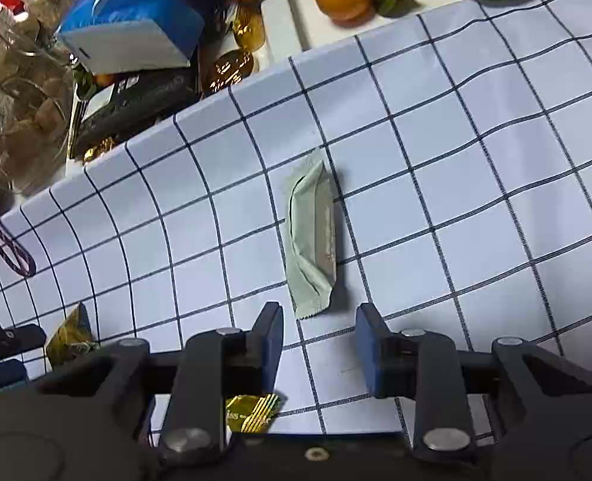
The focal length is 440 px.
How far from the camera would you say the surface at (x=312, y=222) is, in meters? 0.221 meters
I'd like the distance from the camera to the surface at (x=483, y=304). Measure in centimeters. 19.4 centimeters
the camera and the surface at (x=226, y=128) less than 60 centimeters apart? yes
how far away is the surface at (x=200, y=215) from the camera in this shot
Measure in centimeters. 28.2 centimeters
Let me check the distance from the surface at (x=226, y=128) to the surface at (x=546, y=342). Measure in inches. 8.5 inches
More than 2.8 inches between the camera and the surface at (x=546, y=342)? yes
